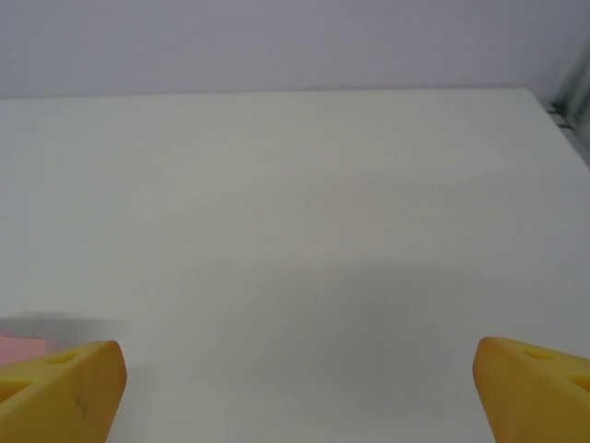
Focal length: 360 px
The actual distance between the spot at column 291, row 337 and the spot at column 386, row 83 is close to 33.1 centimetres.
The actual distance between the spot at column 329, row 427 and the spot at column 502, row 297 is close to 15.0 centimetres.
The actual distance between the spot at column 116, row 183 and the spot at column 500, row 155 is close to 37.9 centimetres.
